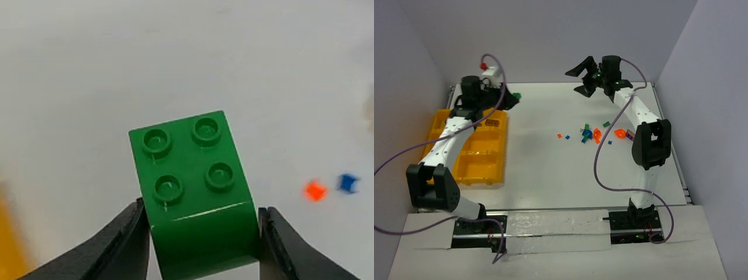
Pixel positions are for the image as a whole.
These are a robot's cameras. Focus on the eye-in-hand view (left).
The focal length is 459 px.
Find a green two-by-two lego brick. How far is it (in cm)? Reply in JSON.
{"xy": [193, 194], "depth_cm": 13.5}
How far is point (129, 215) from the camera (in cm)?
13.2
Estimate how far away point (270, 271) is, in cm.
10.5
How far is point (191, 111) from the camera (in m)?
0.430
